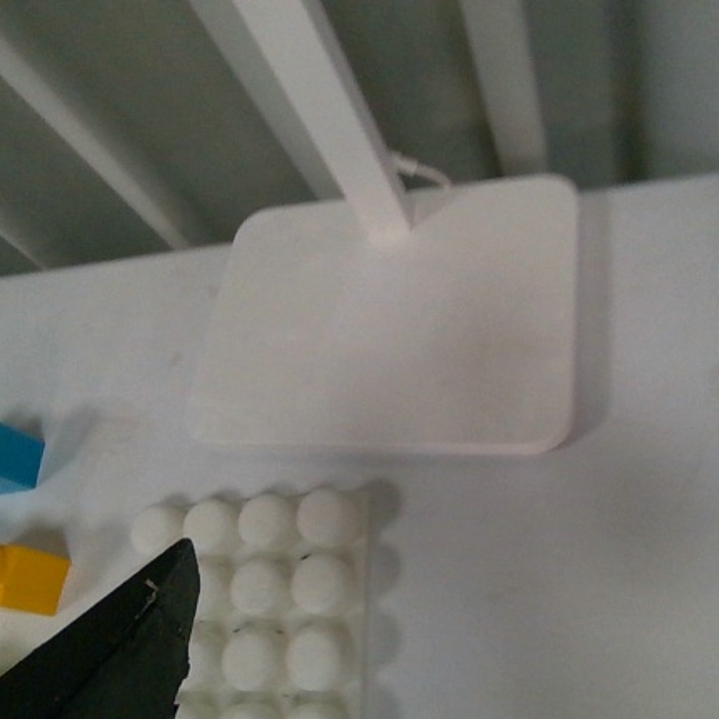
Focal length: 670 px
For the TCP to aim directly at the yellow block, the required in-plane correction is 223 mm left and 188 mm down.
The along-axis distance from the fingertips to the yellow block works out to 188 mm.
